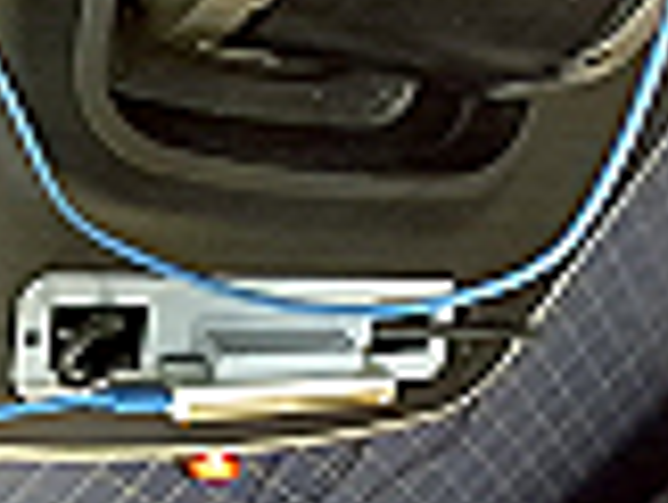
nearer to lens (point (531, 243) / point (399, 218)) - point (399, 218)
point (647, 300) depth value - 1127 mm
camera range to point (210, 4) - 208 mm
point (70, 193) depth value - 259 mm
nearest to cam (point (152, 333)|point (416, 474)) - point (152, 333)
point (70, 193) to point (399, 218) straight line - 159 mm
